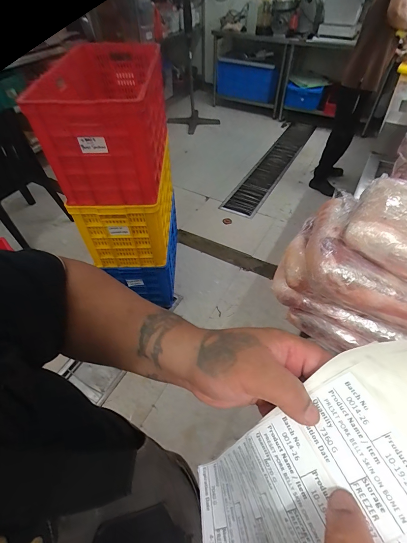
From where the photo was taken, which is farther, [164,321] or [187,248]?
[187,248]

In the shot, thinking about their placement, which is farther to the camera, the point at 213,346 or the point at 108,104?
the point at 108,104

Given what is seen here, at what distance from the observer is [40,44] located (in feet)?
4.929

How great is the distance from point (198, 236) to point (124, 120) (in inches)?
49.54

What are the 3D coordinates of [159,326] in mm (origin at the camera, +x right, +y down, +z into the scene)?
(-41, 51, 259)

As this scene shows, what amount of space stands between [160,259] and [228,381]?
113.3 cm

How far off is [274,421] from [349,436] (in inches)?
2.08

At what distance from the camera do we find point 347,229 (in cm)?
35.5

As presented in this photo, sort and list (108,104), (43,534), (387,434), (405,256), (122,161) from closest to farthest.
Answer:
(43,534) → (387,434) → (405,256) → (108,104) → (122,161)

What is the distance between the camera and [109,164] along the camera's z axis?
912 mm

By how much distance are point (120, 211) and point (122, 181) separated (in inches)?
4.95

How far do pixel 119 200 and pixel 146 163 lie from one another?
0.169 meters

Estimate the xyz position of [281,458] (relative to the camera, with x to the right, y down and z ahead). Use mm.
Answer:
(59, 141, 210)

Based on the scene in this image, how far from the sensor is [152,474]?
0.932 feet

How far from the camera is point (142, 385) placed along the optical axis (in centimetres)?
134.3

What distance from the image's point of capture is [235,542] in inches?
9.88

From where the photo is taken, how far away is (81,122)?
0.782 meters

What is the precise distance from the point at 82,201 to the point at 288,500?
41.49 inches

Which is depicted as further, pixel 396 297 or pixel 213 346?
pixel 396 297

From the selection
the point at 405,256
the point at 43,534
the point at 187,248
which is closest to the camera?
the point at 43,534

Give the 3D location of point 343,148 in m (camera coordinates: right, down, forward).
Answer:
(1.182, -1.033, 2.352)

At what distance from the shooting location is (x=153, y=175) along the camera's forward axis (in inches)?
40.11

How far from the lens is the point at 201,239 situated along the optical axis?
2015 mm
